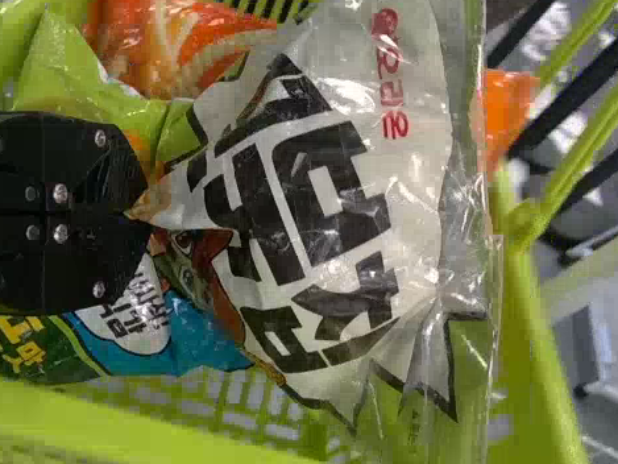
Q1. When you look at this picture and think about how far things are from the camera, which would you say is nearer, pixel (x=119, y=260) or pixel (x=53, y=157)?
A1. Pixel (x=53, y=157), by the look of it.

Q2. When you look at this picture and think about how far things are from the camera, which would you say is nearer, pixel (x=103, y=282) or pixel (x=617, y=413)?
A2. Pixel (x=103, y=282), by the look of it.

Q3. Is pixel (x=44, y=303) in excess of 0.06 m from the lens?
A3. yep

